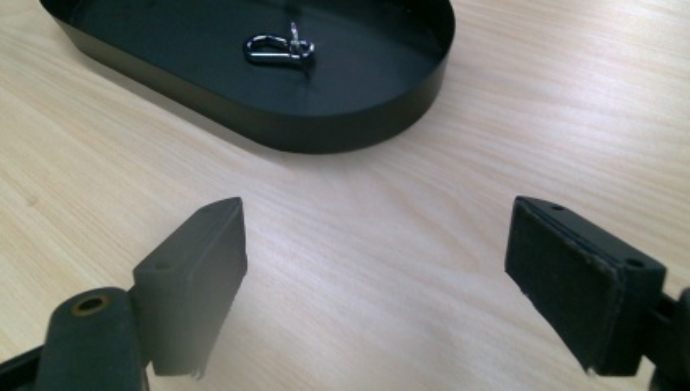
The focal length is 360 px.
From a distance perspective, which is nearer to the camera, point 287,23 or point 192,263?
point 192,263

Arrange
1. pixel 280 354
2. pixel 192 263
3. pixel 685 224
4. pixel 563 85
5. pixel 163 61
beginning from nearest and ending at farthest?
pixel 192 263, pixel 280 354, pixel 685 224, pixel 563 85, pixel 163 61

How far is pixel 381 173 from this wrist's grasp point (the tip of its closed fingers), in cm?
7.4

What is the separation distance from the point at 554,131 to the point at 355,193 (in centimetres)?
11.6

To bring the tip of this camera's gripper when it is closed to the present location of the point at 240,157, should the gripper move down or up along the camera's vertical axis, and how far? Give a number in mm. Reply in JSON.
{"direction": "up", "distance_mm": 27}

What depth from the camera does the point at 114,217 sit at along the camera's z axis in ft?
0.573

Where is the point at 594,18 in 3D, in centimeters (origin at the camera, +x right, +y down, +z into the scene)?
(17.5, -12.3, 24.5)

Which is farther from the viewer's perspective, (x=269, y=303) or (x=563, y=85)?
(x=563, y=85)

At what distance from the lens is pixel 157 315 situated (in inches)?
2.53

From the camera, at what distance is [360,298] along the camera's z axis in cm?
15.0

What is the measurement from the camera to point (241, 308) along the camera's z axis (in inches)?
5.90

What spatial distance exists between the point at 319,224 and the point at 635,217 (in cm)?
14.9

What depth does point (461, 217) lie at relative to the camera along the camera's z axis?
0.168 m

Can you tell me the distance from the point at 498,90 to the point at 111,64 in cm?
24.5

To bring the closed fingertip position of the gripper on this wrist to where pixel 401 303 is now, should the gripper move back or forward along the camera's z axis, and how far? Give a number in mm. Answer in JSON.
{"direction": "forward", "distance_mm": 36}

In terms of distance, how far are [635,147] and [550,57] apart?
7.7cm

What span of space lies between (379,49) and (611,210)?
0.521ft

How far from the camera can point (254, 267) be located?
0.159 m

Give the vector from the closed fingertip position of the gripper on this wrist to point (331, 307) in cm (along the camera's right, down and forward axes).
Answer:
(-1.4, 4.1, 3.6)

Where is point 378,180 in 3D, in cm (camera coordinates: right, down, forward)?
(1.7, -0.8, 18.1)

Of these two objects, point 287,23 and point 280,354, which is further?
point 287,23

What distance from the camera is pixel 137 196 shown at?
18.1 centimetres

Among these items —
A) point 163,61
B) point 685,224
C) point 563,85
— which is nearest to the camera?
point 685,224

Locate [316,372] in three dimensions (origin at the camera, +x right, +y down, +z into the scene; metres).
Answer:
(-0.011, 0.068, 0.136)

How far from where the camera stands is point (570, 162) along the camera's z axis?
0.600 ft

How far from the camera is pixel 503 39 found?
0.236 m

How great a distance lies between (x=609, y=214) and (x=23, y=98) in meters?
0.344
